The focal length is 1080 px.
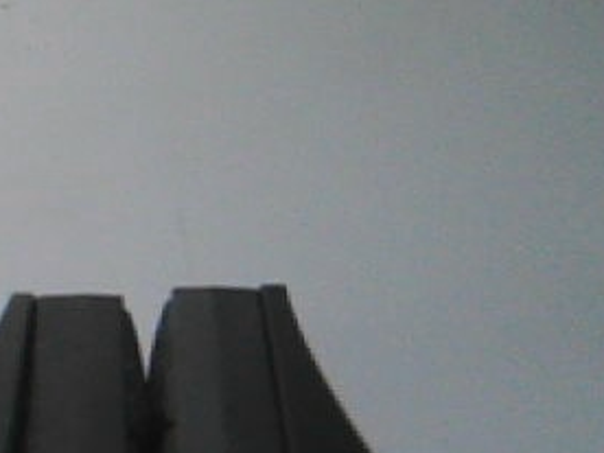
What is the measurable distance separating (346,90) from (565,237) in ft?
1.51

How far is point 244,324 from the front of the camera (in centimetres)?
14.1

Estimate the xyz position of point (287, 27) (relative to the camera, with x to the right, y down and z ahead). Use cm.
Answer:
(-2.2, -37.2, 202.3)

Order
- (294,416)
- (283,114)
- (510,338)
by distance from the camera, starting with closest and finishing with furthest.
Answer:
(294,416), (510,338), (283,114)

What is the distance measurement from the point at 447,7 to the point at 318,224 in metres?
0.73

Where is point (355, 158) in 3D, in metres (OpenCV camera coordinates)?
(0.083, -0.105, 1.694)

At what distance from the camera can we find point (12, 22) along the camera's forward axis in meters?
2.00

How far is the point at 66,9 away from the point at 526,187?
94.1 cm

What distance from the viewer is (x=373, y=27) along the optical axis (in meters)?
2.04

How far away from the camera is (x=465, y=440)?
4.195 feet

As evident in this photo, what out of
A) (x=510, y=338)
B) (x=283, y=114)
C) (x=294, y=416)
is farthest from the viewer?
(x=283, y=114)

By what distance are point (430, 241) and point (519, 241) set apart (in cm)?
12.1

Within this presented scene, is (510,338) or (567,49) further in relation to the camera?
(567,49)

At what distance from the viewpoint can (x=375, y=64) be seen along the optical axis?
192.2 cm

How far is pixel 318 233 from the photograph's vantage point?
5.072ft

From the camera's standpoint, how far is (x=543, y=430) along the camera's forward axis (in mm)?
1299

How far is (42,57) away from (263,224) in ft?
2.00

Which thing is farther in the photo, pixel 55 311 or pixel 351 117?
pixel 351 117

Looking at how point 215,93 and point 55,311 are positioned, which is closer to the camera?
point 55,311

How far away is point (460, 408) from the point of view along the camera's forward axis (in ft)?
4.31

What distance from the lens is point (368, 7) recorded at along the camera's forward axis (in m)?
2.09

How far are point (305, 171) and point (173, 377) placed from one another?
1.53 metres

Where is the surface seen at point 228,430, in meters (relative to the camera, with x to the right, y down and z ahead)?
(-0.008, 0.022, 0.121)
